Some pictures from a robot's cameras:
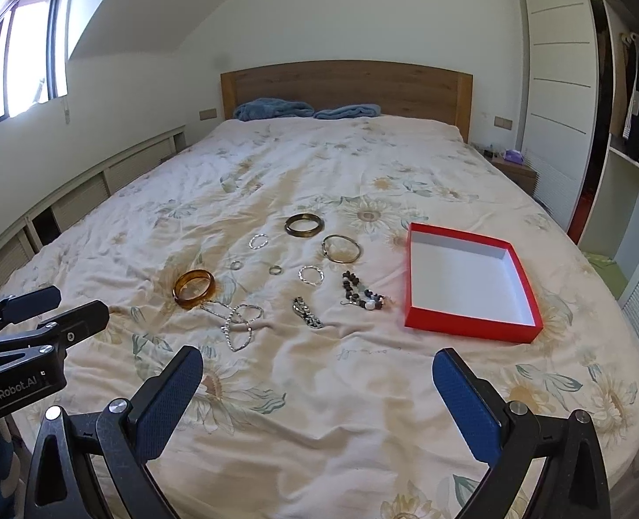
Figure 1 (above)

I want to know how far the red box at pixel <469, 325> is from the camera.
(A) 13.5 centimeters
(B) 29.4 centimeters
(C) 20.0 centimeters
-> B
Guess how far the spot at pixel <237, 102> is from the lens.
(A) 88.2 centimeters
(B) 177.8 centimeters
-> B
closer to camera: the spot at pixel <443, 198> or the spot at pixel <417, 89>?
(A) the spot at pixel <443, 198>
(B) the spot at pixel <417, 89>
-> A
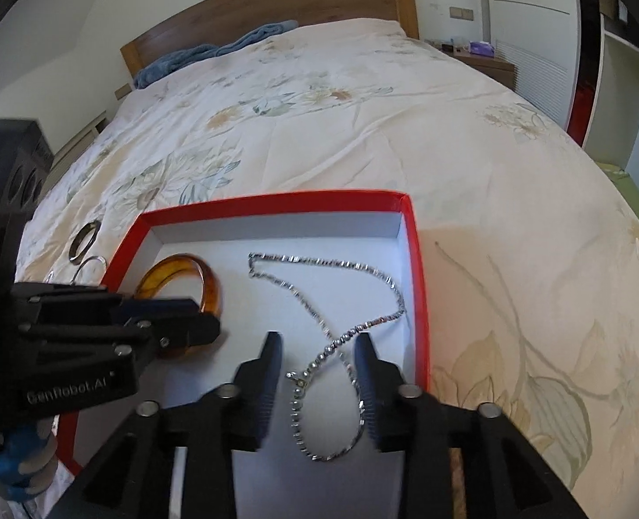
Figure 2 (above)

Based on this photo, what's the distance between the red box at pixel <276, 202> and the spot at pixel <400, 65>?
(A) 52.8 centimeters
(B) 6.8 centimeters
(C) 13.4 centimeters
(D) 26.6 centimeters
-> A
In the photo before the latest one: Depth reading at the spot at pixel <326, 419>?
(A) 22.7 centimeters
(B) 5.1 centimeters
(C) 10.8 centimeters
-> A
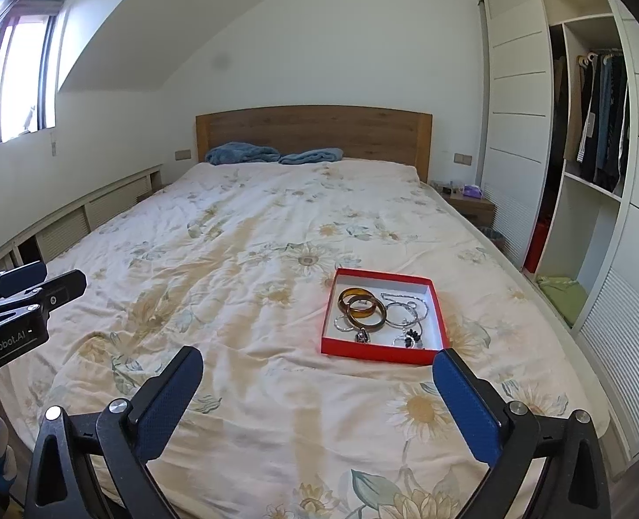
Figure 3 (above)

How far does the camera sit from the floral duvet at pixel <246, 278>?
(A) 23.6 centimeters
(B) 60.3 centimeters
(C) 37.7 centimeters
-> B
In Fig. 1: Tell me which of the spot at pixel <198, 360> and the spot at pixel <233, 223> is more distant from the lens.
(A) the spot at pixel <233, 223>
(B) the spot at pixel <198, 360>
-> A
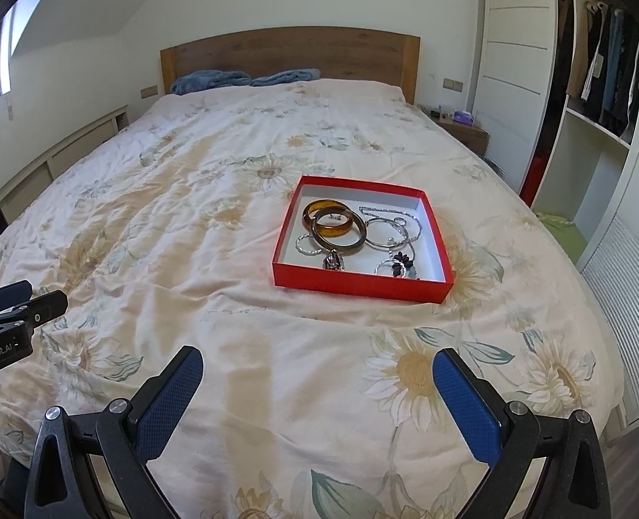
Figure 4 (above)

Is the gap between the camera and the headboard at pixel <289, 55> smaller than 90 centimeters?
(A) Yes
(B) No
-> B
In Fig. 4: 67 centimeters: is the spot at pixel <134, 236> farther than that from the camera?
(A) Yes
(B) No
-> B
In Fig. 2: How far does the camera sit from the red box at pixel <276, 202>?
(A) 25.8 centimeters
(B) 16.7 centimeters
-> B
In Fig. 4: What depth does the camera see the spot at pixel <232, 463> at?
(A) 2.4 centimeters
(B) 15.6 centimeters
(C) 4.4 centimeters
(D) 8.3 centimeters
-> B
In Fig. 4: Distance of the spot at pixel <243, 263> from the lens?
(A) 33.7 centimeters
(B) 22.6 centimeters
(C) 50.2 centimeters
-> A
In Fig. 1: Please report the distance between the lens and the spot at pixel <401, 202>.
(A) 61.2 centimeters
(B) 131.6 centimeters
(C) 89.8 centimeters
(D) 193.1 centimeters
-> A
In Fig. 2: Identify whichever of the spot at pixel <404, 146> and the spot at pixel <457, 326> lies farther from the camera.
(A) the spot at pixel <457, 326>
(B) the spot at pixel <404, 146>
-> B
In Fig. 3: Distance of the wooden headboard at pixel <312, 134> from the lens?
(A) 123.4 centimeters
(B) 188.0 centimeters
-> B
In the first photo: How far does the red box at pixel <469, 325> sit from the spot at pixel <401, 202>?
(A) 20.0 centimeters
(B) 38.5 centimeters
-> B
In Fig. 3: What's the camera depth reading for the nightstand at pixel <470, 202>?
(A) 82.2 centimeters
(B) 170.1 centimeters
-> B
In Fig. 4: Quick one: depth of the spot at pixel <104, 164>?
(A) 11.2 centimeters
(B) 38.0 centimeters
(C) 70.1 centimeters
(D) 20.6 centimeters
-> C
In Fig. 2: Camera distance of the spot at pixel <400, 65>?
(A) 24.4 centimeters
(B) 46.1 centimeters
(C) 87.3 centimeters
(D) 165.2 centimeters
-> B
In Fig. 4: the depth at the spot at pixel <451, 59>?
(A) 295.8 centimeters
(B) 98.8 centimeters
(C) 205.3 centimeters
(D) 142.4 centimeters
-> D
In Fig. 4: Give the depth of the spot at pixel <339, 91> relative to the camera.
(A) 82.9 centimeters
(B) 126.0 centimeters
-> B
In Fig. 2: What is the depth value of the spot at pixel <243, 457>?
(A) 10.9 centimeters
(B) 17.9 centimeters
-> A
